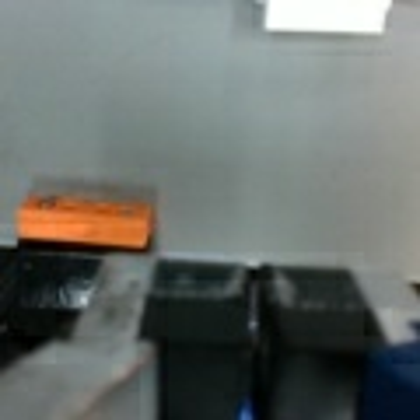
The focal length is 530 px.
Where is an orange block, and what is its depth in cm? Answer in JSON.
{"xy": [57, 218], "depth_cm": 23.7}
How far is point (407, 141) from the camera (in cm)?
23.0
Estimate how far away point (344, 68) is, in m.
0.219
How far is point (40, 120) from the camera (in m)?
0.232
